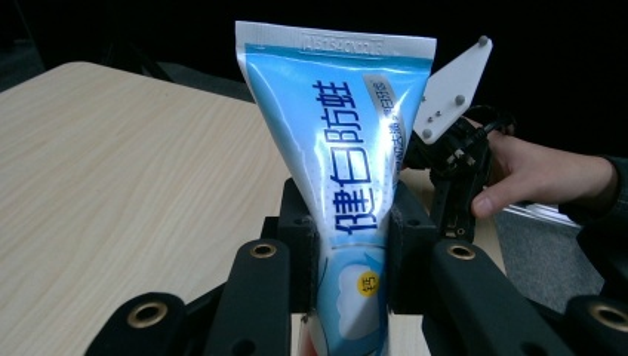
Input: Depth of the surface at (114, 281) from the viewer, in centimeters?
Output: Approximately 24.4cm.
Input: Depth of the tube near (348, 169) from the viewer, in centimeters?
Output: Approximately 8.7cm.
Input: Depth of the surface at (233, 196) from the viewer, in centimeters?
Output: Approximately 32.3cm.
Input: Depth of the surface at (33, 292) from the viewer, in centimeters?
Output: Approximately 23.0cm.
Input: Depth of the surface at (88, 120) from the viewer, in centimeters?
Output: Approximately 37.7cm.
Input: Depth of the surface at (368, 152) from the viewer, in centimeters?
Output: Approximately 8.8cm.
